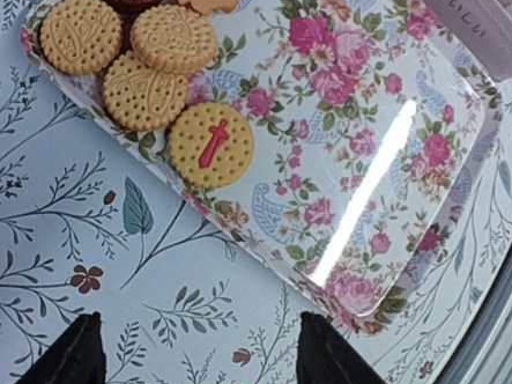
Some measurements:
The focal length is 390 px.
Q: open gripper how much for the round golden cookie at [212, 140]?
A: 4.7 cm
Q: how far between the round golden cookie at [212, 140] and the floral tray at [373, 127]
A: 10.9 cm
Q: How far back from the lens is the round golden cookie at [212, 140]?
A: 21.9 cm
